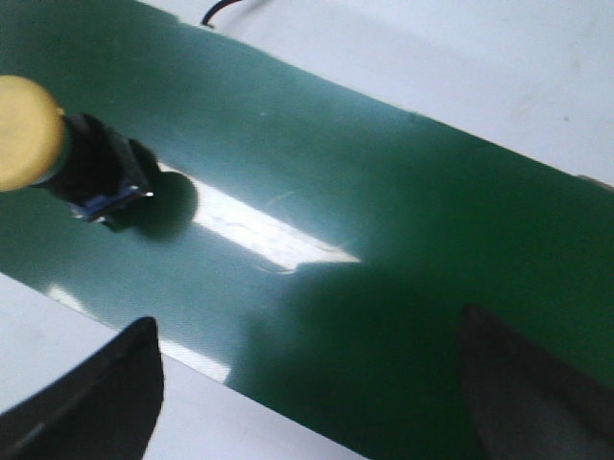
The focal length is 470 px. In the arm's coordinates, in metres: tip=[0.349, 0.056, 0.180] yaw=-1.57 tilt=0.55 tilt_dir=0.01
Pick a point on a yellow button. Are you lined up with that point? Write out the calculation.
Yellow button: at (31, 115)
Going straight down, the gripper lands at: (315, 331)
Offset right in the picture ≈ -0.068 m
Offset up in the picture ≈ 0.058 m
Picture right, in the arm's axes = (cos(yaw), sin(yaw)) = (cos(-1.57), sin(-1.57)) = (0.001, -1.000)
Picture up, in the arm's axes = (-sin(yaw), cos(yaw)) = (1.000, 0.001)
Move = offset right × picture right + offset up × picture up = -0.068 × (0.001, -1.000) + 0.058 × (1.000, 0.001) = (0.058, 0.068) m
New position = tip + move = (0.349, 0.056) + (0.058, 0.068) = (0.407, 0.124) m
Length of the move = √(0.058² + 0.068²) = 0.089 m
Lined up (within 0.02 m)? 0.089 ≥ 0.02, so no
